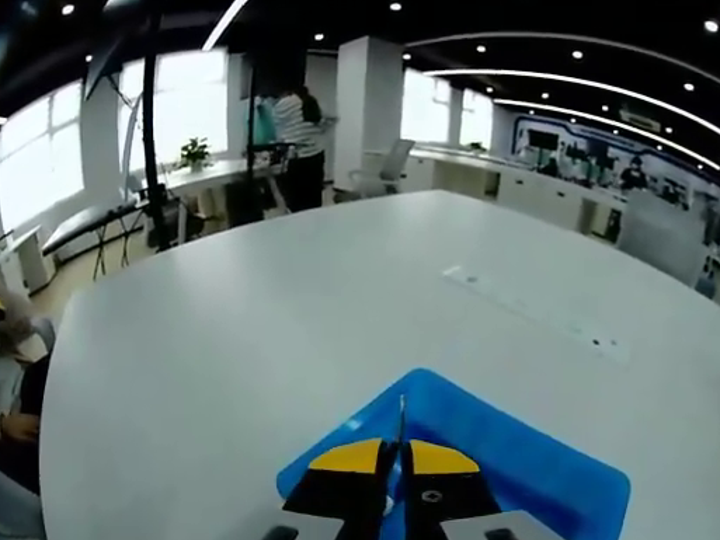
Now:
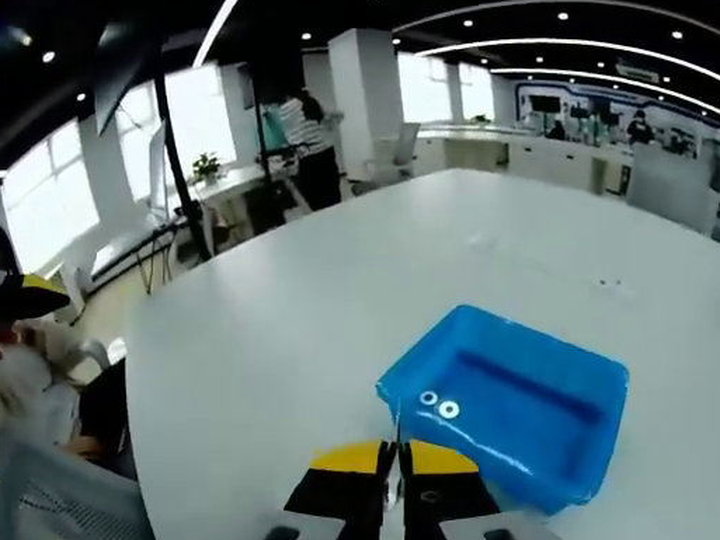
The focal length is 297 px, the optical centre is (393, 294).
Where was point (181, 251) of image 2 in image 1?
[151, 235]
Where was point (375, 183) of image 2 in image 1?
[358, 194]
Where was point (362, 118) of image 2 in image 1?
[358, 127]
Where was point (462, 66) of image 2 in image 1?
[467, 92]
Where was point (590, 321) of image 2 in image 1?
[578, 392]
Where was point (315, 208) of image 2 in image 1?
[292, 211]
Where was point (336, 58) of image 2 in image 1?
[343, 63]
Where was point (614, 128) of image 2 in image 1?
[607, 172]
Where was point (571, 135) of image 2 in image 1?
[564, 173]
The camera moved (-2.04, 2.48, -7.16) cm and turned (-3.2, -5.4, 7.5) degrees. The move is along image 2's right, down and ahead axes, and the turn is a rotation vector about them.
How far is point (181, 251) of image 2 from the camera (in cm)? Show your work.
Same point in image 1: (151, 235)
Lens distortion: too large to triangulate
Depth by eye ~ 168.0 cm
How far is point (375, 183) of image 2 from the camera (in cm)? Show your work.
Same point in image 1: (358, 194)
Lens distortion: small
Corrected for the turn = (358, 194) rotated by (3.2, 5.4, -7.5) degrees = (372, 180)
Shift in x = 372 - 375 = -3 px, too small to triangulate
Depth by eye ~ 212.2 cm
